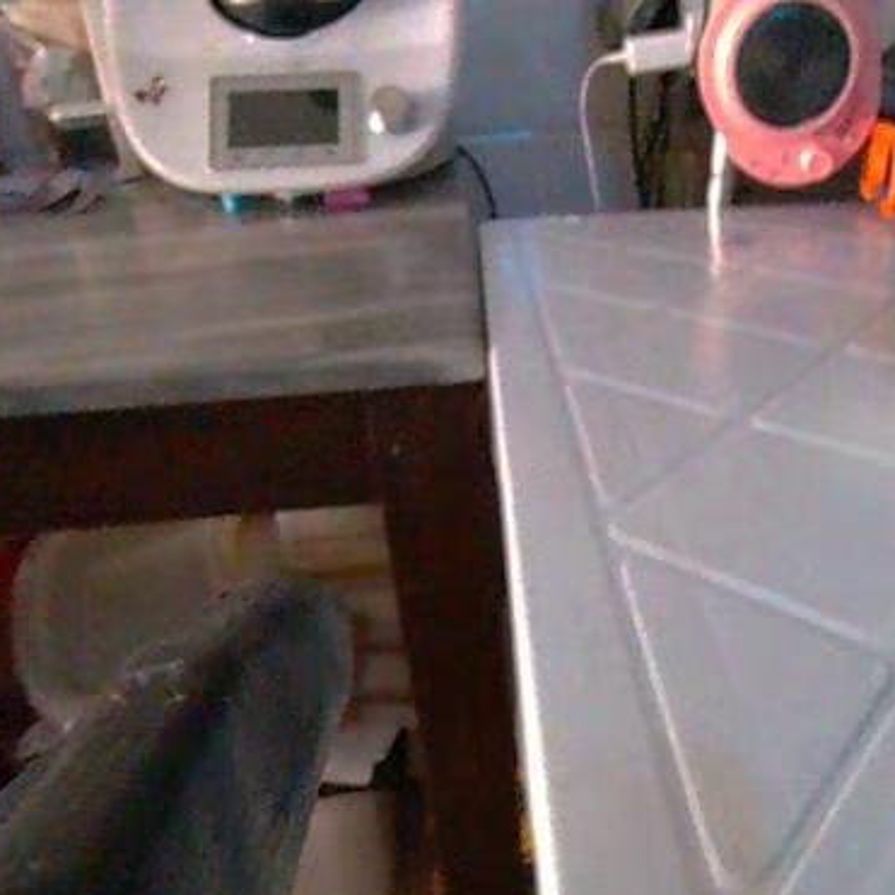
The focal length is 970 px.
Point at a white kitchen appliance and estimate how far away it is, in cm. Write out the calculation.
Location: (237, 95)
Edge pixels: (104, 97), (452, 97)
Size in the image = 452 - 104 = 348 px
Actual size ≈ 27.2 cm
Distance = focal length · actual size / size in the image = 970 · 27.2 / 348 = 75.8 cm
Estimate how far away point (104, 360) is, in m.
0.46
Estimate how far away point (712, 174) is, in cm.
75.1
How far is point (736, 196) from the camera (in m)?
0.76
